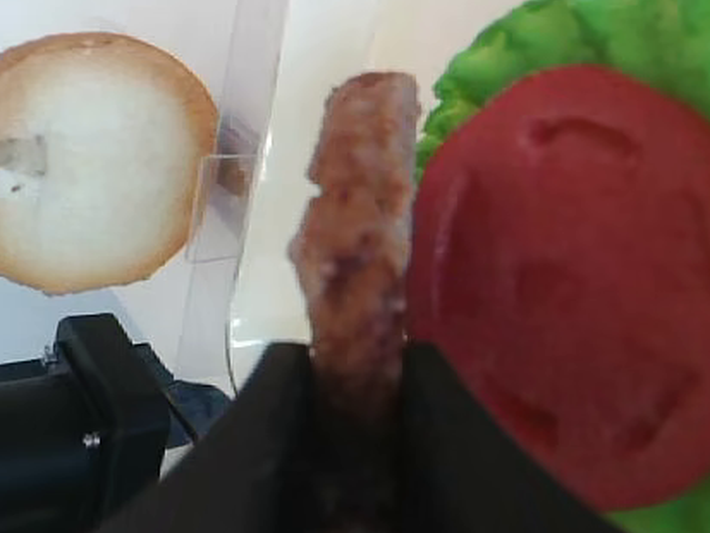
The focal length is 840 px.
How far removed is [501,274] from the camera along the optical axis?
0.557 feet

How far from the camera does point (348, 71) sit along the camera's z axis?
24.7cm

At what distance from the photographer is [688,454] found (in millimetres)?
142

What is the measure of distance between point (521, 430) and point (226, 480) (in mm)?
99

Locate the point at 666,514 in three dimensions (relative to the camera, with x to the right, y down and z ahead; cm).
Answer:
(5.5, 4.4, 15.2)

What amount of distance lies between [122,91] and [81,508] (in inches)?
9.66

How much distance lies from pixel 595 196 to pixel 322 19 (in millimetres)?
118

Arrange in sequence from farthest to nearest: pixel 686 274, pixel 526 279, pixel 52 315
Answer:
pixel 52 315 → pixel 526 279 → pixel 686 274

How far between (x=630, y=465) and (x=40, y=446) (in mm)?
339

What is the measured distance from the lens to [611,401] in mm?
152

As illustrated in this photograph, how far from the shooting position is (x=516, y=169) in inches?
6.43

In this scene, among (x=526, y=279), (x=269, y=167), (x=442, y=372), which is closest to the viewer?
(x=442, y=372)

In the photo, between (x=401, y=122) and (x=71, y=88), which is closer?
(x=401, y=122)

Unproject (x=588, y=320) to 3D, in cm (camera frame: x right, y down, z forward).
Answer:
(4.3, 1.0, 15.4)

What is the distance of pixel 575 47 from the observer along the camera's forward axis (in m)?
0.16

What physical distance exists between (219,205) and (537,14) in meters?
0.15

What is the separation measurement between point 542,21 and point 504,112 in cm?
2.1

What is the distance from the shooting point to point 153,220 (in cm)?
30.8

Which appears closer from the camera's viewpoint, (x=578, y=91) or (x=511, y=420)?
(x=578, y=91)

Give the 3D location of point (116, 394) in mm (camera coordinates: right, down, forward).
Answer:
(-119, 64, 424)

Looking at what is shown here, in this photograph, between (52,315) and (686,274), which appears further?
(52,315)

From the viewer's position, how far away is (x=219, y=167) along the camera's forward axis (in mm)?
290

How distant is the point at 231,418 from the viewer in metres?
0.10
